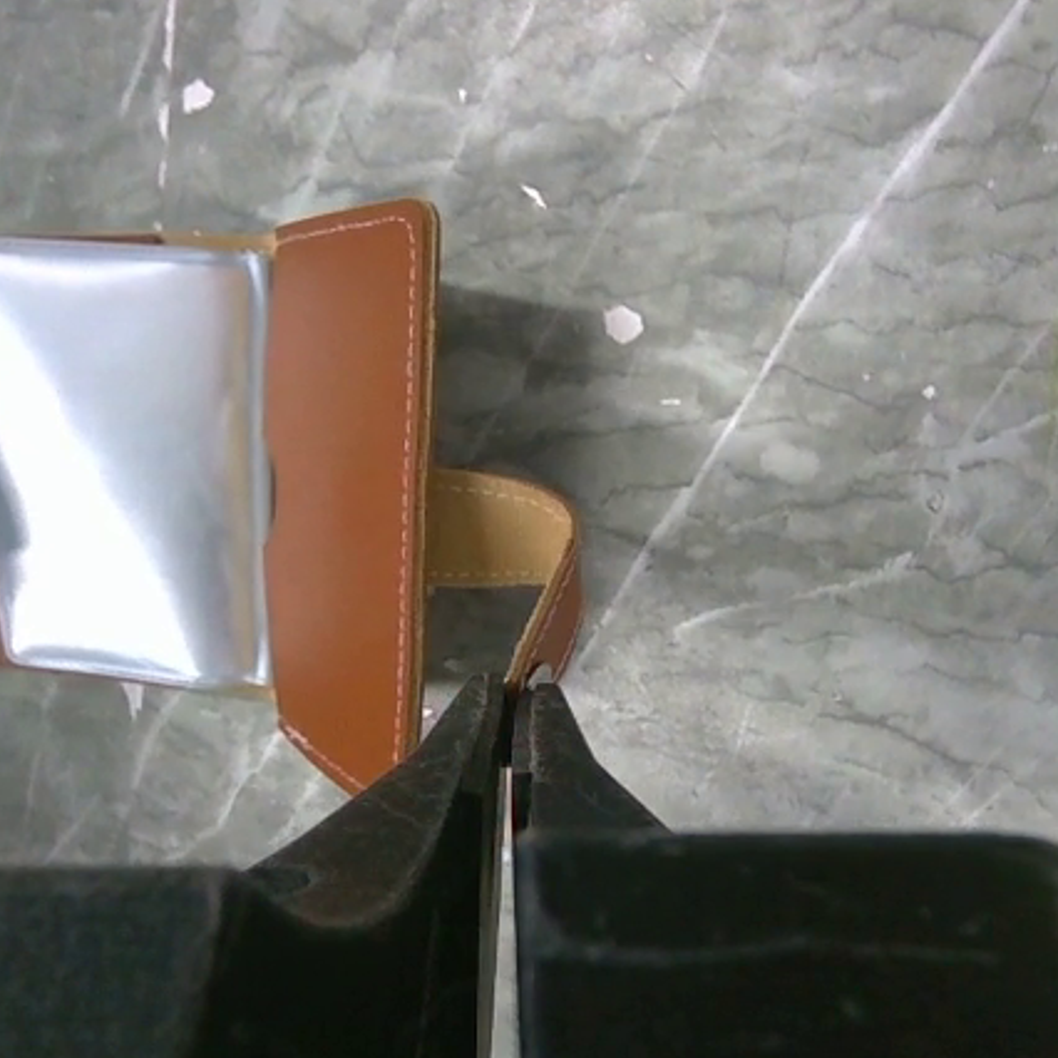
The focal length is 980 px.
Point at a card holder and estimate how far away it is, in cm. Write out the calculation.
Pixel: (207, 502)
Edge pixels: (244, 236), (282, 726)
Size in pixels = sqrt((282 - 244)**2 + (726 - 236)**2) = 491 px
True size ~ 9.8 cm
Distance = focal length * true size / size in pixels = 980 * 9.8 / 491 = 19.6 cm
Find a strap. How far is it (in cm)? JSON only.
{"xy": [500, 532], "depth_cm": 17.7}
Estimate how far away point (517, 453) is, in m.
0.19
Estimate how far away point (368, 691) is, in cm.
17.4
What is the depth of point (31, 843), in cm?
28.6
